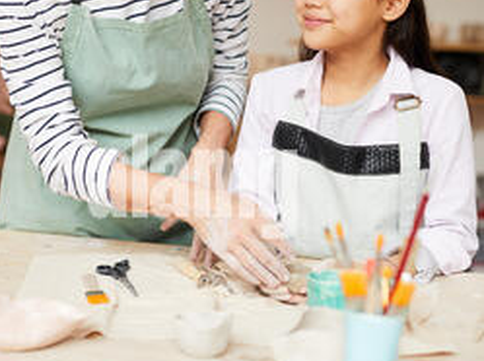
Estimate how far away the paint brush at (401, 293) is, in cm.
113.9
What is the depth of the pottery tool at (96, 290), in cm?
153.2
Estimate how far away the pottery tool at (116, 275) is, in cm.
164.0
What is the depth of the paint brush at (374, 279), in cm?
110.6
